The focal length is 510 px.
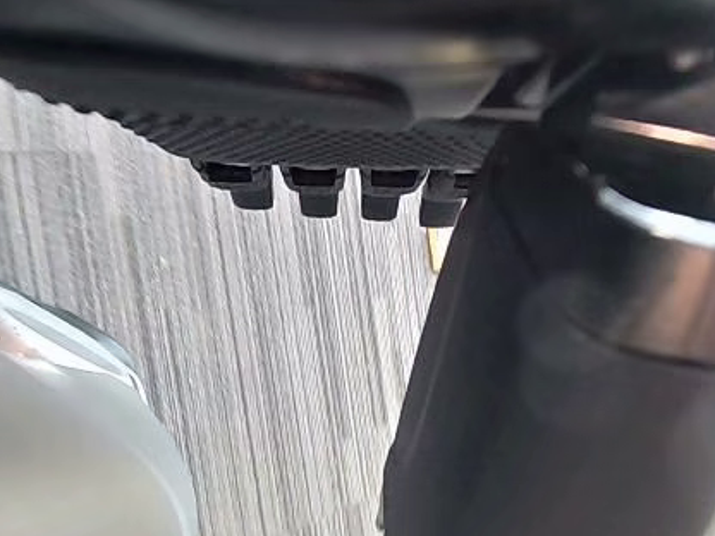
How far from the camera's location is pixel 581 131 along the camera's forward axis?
0.053 m

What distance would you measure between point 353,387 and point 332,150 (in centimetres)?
67.0

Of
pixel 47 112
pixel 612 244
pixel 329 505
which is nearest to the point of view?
pixel 612 244

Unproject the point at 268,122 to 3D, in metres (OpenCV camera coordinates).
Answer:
(-0.011, -0.019, 0.067)

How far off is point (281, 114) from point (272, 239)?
2.024 ft

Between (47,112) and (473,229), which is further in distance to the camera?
(47,112)

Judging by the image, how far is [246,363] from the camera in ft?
2.128

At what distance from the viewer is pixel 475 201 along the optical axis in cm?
6.2

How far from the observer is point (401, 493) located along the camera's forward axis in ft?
0.239

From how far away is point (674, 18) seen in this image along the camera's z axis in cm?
4.6

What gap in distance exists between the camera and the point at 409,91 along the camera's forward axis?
5.4 cm

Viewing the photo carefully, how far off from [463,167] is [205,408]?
0.607 m

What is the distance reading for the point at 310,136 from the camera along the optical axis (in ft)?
0.248

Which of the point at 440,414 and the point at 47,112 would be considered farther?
the point at 47,112

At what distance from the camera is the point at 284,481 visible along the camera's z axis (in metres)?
0.671

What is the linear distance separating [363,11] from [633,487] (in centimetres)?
5.6

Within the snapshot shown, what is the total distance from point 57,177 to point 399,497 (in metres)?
0.584

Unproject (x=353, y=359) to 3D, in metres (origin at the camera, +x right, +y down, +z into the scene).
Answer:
(-0.007, 0.132, 0.725)

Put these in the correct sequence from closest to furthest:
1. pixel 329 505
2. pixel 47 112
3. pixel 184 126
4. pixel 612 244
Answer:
pixel 612 244
pixel 184 126
pixel 47 112
pixel 329 505

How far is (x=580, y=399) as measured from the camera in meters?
0.052

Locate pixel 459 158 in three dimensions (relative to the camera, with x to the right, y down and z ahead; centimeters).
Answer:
(1.5, -1.6, 7.5)

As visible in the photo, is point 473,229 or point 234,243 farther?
point 234,243

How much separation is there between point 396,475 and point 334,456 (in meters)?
0.674
